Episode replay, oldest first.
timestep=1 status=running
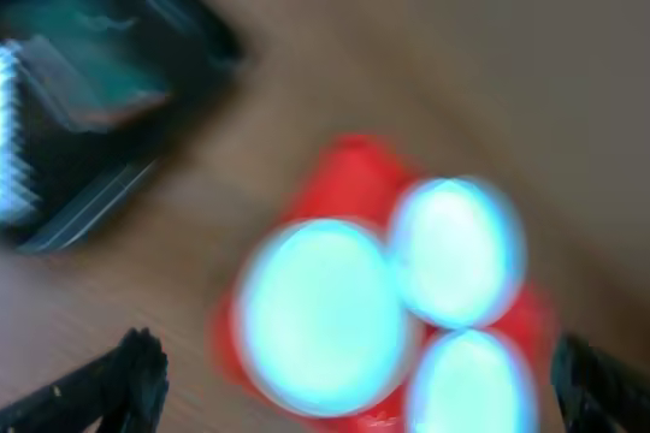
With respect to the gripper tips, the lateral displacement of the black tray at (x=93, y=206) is 19.6 cm left.
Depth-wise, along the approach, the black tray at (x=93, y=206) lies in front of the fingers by 19.1 cm.
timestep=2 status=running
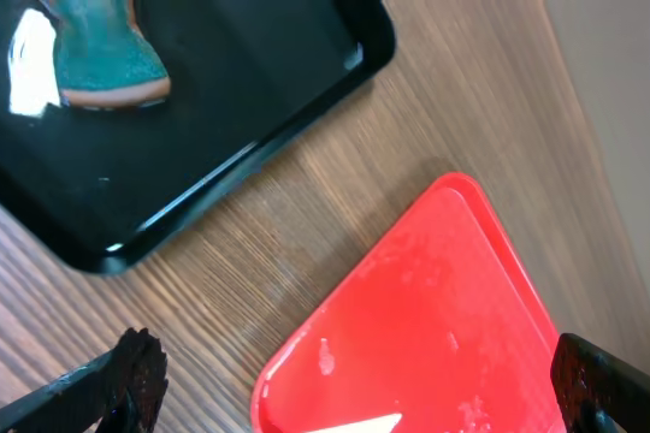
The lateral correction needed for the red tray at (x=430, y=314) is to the right.
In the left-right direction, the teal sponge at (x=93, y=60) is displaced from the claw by 14.0 cm left.
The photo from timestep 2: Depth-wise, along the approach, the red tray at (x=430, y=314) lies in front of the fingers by 23.4 cm.
